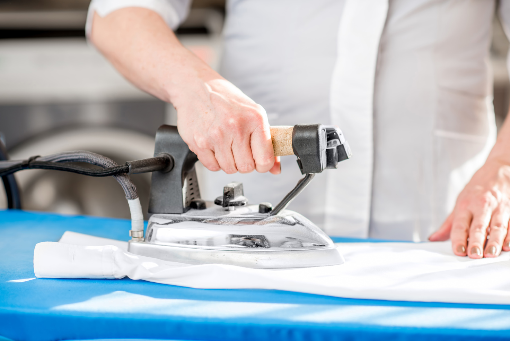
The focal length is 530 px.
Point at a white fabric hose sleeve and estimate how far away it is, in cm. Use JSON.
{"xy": [136, 214], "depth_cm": 57.2}
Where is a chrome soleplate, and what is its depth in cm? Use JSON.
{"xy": [238, 239], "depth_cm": 54.7}
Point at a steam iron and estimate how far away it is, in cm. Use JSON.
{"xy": [233, 212], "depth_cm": 58.1}
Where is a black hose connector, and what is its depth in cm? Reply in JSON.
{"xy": [151, 164], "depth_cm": 56.6}
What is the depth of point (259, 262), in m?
0.539
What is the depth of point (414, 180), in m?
0.760
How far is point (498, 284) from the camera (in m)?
0.486
